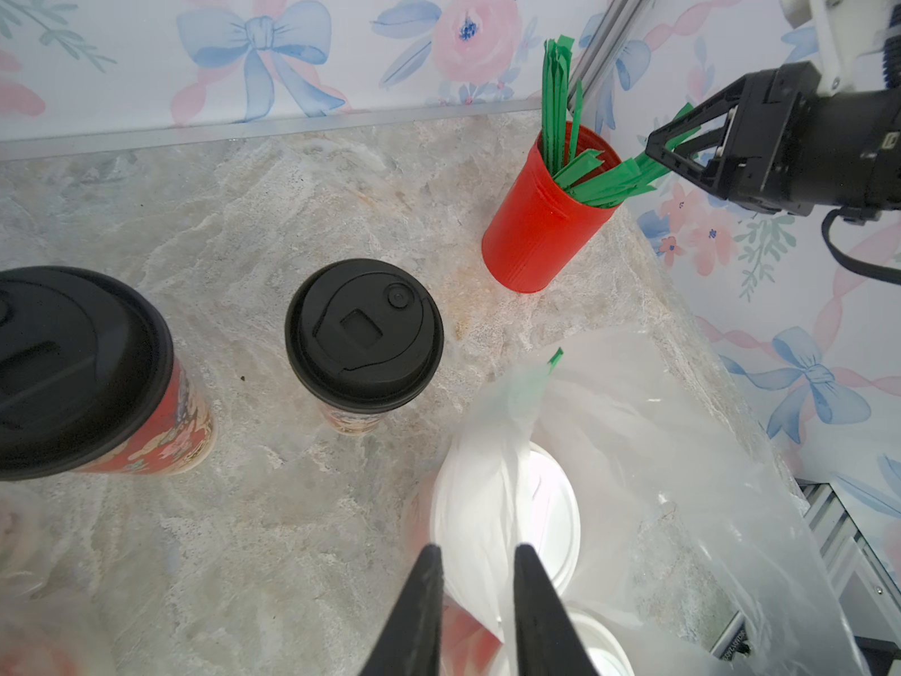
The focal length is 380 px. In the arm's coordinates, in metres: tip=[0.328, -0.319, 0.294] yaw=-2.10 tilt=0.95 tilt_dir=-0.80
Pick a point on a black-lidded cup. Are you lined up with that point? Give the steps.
Black-lidded cup: at (362, 318)
Where the gripper would land if lowered straight down: (372, 538)
Error right in the picture ≈ -0.036 m
Error up in the picture ≈ 0.107 m
Picture right, in the arm's axes = (cos(yaw), sin(yaw)) = (cos(-2.10), sin(-2.10)) = (-0.505, -0.863)
Picture up, in the arm's axes = (-sin(yaw), cos(yaw)) = (0.863, -0.505)
Move = error right * picture right + error up * picture up = -0.036 * (-0.505, -0.863) + 0.107 * (0.863, -0.505) = (0.111, -0.023) m
New position = tip + move = (0.328, -0.319) + (0.111, -0.023) = (0.439, -0.342) m
Distance to move = sqrt(0.111^2 + (-0.023)^2) = 0.113 m
Lined up (within 0.02 m)? 0.113 >= 0.02, so no
